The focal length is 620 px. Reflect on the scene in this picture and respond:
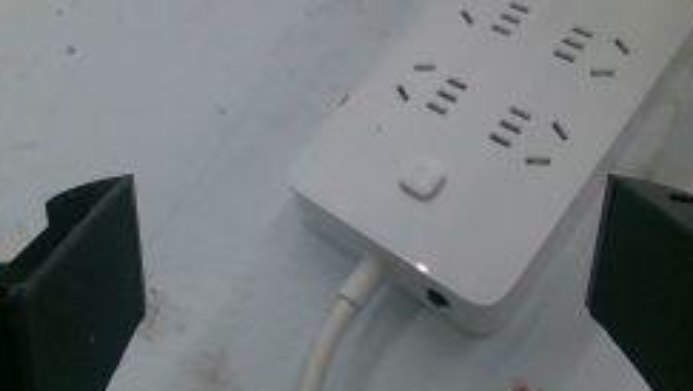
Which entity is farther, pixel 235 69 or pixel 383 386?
pixel 235 69

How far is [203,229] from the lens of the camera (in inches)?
9.72

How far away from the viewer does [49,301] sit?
7.3cm

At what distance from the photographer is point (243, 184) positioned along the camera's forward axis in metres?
0.26

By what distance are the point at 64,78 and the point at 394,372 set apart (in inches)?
8.62

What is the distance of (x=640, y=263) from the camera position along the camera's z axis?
9.8 centimetres

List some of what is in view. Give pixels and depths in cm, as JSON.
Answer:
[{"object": "power strip", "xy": [546, 78], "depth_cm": 22.0}]

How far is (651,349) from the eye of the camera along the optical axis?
95 millimetres

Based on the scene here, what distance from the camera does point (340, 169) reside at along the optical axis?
0.21 metres

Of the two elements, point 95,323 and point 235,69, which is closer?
point 95,323

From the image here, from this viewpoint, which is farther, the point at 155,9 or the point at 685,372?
the point at 155,9

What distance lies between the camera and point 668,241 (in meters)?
0.09

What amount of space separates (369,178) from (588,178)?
70mm

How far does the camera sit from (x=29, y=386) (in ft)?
0.23

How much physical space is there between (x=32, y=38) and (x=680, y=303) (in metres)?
0.33

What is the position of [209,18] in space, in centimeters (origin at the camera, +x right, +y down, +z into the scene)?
(-6.9, -8.8, 30.6)

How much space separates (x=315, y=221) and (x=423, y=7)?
4.77 inches

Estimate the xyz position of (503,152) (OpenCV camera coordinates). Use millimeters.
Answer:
(51, -14, 208)
